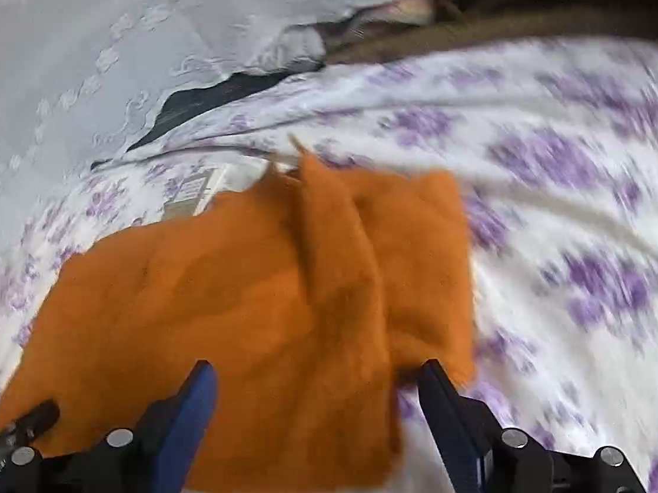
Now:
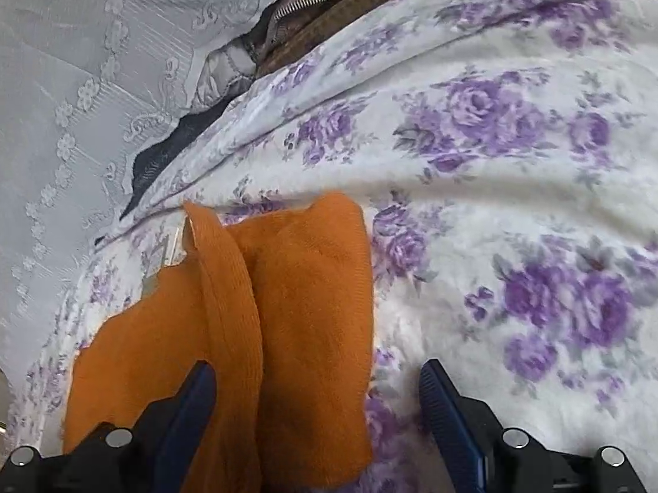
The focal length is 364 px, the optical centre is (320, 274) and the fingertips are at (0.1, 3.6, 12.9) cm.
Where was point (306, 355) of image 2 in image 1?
[425, 284]
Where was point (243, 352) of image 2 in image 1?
[359, 272]
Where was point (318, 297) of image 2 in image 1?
[437, 244]
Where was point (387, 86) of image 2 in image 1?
[482, 111]
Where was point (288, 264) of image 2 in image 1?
[404, 214]
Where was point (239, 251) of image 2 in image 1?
[348, 193]
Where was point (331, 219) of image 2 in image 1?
[446, 190]
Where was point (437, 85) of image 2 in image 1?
[526, 126]
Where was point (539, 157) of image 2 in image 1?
[593, 195]
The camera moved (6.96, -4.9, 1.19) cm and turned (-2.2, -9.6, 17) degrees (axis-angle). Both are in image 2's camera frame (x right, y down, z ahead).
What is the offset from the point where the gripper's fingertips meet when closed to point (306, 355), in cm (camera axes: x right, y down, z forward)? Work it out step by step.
In image 1: (425, 284)
Lens distortion: small
With the camera's turn undone = (425, 284) rotated by (2.2, 9.6, -17) degrees = (490, 228)
Disparity in x = 490 - 306 = 184 px
Pixels from centre = 490 - 320 = 170 px
Depth = (focal length * move right - pixels from centre * move ahead) / disparity = (364 * 6.96 - 170 * 1.19) / 184 = (2533.44 - 202.3) / 184 = 2331.14 / 184 = 12.7 cm
Right of the camera = (x - centre x) * depth / focal length = (306 - 320) * 12.7 / 364 = -0.5 cm
Down from the camera = (y - centre y) * depth / focal length = (355 - 274) * 12.7 / 364 = 2.8 cm
Offset = (right, down, depth) - fingertips = (-0.5, 2.8, 12.7) - (0.1, 3.6, 12.9) = (-0.6, -0.8, -0.2) cm
If I closed now, would that point be between the fingertips? yes
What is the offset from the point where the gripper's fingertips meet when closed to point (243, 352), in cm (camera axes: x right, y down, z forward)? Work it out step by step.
In image 1: (359, 272)
Lens distortion: small
With the camera's turn undone = (359, 272) rotated by (2.2, 9.6, -17) degrees = (417, 237)
Disparity in x = 417 - 243 = 174 px
Pixels from centre = 417 - 320 = 97 px
Depth = (focal length * move right - pixels from centre * move ahead) / disparity = (364 * 6.96 - 97 * 1.19) / 174 = (2533.44 - 115.43) / 174 = 2418.01 / 174 = 13.9 cm
Right of the camera = (x - centre x) * depth / focal length = (243 - 320) * 13.9 / 364 = -2.9 cm
Down from the camera = (y - centre y) * depth / focal length = (352 - 274) * 13.9 / 364 = 3.0 cm
Offset = (right, down, depth) - fingertips = (-2.9, 3.0, 13.9) - (0.1, 3.6, 12.9) = (-3.0, -0.6, 1.0) cm
If I closed now, would that point be between the fingertips? maybe
